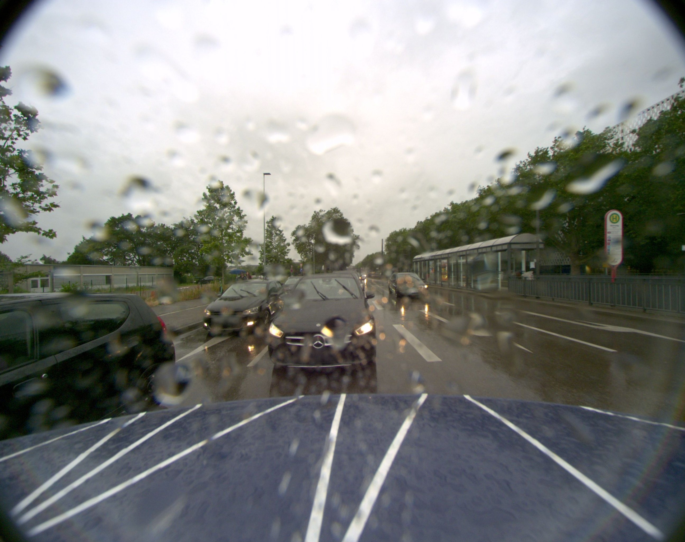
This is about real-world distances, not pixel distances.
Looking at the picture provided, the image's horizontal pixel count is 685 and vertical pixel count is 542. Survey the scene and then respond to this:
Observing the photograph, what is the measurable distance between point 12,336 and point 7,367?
0.73 ft

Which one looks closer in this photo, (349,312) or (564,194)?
(349,312)

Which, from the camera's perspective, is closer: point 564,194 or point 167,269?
point 564,194

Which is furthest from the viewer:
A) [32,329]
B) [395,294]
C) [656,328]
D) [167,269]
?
[167,269]

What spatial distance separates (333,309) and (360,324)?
0.69 meters

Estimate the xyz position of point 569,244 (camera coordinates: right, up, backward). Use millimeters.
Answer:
(32581, 4225, -34702)

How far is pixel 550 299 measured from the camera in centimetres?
973

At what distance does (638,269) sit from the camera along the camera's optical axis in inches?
1497

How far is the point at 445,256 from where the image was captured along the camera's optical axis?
19.7 m

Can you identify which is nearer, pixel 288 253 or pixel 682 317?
pixel 682 317

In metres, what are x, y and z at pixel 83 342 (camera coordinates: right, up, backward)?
(-2.76, -0.73, -2.56)

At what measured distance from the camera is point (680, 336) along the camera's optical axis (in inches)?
213

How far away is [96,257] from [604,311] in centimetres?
7925

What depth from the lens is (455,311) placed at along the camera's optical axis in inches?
367

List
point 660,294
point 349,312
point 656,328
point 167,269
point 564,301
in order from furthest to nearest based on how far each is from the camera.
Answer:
point 167,269, point 564,301, point 660,294, point 656,328, point 349,312

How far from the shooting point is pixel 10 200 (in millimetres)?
7488

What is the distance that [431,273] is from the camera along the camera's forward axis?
22.5 meters

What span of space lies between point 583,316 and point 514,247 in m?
5.15

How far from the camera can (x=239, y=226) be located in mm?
19671

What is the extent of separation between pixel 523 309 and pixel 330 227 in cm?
5112

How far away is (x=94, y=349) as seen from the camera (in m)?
2.60

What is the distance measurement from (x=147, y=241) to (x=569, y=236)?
83.7m

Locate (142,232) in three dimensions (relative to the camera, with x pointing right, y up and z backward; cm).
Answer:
(-4631, 936, -5523)
